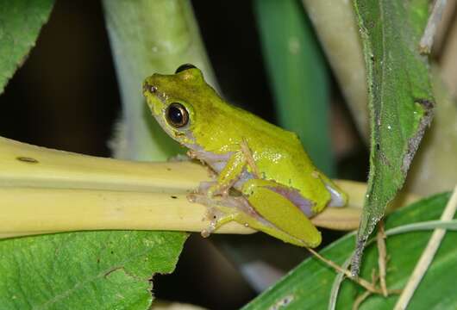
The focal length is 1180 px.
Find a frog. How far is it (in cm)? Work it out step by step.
Location: (241, 160)
Edges: (150, 76), (321, 236)
Apparent span = √((321 - 150)² + (236 - 76)²) = 234 px
Actual span ≈ 3.4 cm
Depth = focal length × actual span / apparent span = 1180 × 3.4 / 234 = 17.1 cm
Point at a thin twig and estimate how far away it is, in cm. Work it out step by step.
Location: (347, 273)
Edges: (306, 248), (381, 293)
Apparent span = √((381 - 306)² + (293 - 248)²) = 87 px
Actual span ≈ 1.1 cm
Depth = focal length × actual span / apparent span = 1180 × 1.1 / 87 = 14.9 cm
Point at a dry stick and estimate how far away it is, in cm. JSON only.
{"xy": [382, 257], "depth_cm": 15.4}
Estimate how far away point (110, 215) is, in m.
0.137
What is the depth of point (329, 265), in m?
0.155
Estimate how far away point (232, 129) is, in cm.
17.2
